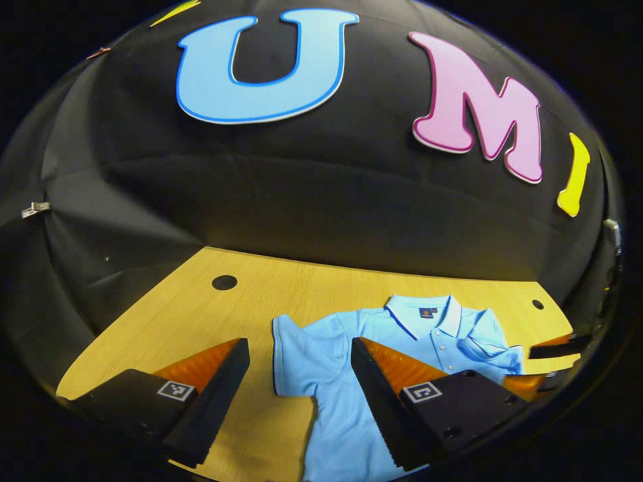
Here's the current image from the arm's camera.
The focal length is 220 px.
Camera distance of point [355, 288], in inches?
Approx. 16.0 inches

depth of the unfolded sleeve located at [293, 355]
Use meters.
Approx. 0.248 meters

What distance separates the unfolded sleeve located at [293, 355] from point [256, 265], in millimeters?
Approx. 261 millimeters

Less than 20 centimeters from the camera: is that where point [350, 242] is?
No

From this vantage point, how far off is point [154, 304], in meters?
Approx. 0.284 meters

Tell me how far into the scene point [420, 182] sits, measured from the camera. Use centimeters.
Approx. 32.2 centimeters

